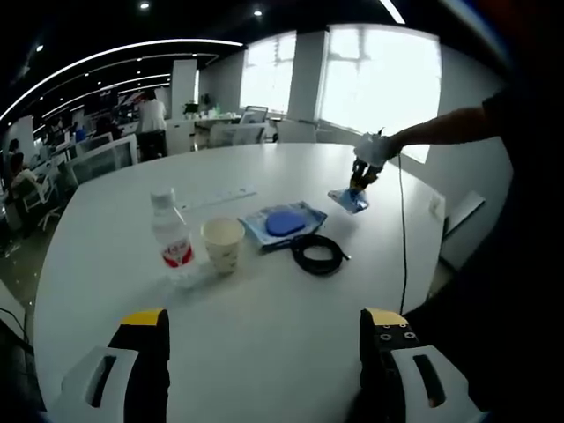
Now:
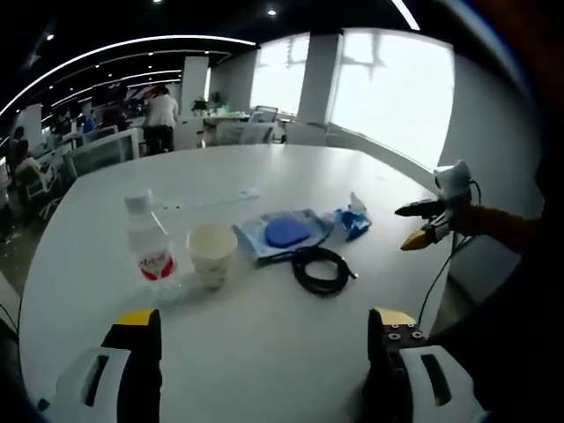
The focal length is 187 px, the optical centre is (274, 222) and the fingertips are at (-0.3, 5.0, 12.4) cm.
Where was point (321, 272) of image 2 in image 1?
[318, 255]
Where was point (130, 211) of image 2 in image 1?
[156, 206]
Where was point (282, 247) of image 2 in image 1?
[281, 236]
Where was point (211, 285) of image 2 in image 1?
[224, 271]
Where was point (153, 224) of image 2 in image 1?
[176, 217]
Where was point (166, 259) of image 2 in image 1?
[187, 247]
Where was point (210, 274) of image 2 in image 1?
[223, 260]
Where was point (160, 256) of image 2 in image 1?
[182, 245]
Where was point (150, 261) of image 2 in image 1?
[173, 249]
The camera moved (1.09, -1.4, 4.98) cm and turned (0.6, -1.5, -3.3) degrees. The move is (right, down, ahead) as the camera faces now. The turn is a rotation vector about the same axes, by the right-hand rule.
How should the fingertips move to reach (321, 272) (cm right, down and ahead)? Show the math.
In image 1: (318, 255)
Lens distortion: too large to triangulate
Depth by eye: about 33.3 cm
Right of the camera: about 8.7 cm
Down from the camera: about 9.3 cm
Offset = (right, down, depth) - fingertips = (8.7, 9.3, 33.3) - (-0.3, 5.0, 12.4) = (9.0, 4.3, 20.9) cm
Would the fingertips close on that exact spot? no
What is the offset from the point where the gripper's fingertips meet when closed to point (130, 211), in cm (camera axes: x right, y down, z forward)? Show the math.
In image 1: (156, 206)
Lens distortion: too large to triangulate
Depth by eye: about 15.9 cm
Right of the camera: about -15.6 cm
Down from the camera: about -1.3 cm
Offset = (right, down, depth) - fingertips = (-15.6, -1.3, 15.9) - (-0.3, 5.0, 12.4) = (-15.3, -6.3, 3.5) cm
Would the fingertips close on that exact spot? no
